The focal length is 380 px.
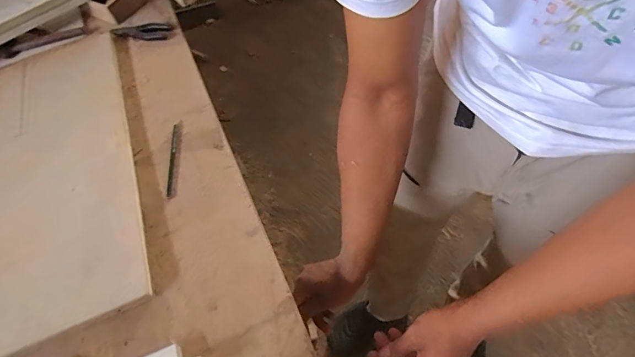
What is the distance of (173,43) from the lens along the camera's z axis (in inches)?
32.74

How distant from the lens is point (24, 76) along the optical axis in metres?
0.804

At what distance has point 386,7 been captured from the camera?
13.12 inches

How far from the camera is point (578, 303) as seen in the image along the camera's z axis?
338 millimetres

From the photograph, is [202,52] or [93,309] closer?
[93,309]

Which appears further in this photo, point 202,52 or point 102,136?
point 202,52

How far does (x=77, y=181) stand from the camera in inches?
24.36

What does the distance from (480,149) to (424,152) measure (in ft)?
0.285

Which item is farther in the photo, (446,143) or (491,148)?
(446,143)

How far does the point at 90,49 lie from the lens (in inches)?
33.56

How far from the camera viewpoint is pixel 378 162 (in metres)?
0.474

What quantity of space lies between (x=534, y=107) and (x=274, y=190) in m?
1.149

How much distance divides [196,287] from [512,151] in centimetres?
45.7

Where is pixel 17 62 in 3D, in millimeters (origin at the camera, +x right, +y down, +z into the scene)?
(-679, -263, 861)

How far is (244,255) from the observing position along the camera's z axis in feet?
1.730

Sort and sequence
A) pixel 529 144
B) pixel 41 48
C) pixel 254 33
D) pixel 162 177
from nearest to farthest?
1. pixel 529 144
2. pixel 162 177
3. pixel 41 48
4. pixel 254 33

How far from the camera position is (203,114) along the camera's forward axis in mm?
699

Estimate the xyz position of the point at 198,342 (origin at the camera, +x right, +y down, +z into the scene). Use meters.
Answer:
(-0.148, 0.203, 0.471)

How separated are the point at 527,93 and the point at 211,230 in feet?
1.449

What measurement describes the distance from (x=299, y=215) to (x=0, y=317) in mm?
984

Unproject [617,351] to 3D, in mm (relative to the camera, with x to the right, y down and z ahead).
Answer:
(837, 484, 1062)

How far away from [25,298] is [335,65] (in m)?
1.562

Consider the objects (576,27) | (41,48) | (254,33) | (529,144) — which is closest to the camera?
(576,27)
